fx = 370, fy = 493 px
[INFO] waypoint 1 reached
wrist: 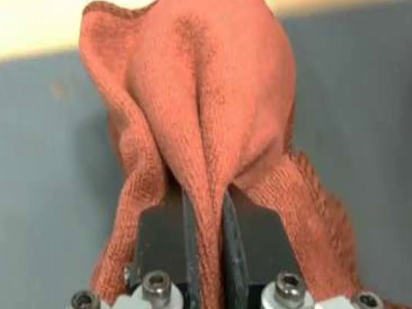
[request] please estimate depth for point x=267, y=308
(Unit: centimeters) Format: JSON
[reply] {"result_cm": 8.5}
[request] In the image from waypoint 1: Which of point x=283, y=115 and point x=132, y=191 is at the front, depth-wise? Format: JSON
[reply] {"result": "point x=132, y=191"}
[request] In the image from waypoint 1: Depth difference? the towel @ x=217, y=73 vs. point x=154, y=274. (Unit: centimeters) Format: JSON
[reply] {"result_cm": 5.3}
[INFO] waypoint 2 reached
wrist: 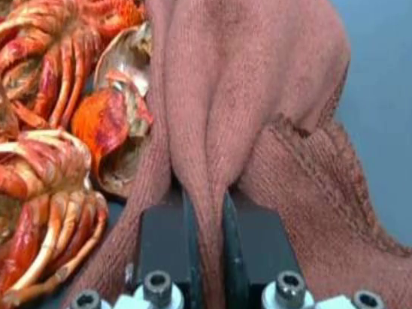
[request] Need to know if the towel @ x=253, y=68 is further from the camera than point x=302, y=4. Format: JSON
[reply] {"result": false}
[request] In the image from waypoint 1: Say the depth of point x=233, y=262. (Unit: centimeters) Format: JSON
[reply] {"result_cm": 9.9}
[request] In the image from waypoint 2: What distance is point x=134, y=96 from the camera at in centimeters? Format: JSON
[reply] {"result_cm": 16.2}
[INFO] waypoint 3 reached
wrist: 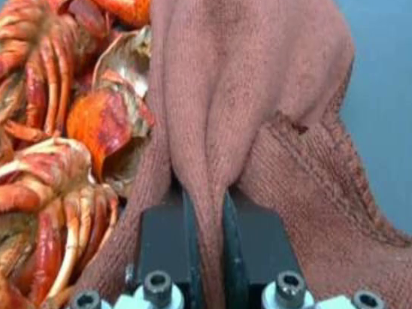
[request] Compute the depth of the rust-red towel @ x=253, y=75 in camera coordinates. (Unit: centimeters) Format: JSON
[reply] {"result_cm": 14.2}
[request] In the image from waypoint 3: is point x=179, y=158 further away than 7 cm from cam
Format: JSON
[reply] {"result": true}
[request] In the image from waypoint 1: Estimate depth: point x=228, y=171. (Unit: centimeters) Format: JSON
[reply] {"result_cm": 12.6}
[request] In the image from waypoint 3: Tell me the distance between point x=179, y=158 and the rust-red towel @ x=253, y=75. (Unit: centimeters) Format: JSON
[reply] {"result_cm": 3.9}
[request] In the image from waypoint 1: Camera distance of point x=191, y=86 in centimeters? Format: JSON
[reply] {"result_cm": 13.9}
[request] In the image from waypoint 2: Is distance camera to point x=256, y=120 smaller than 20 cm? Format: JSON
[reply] {"result": true}
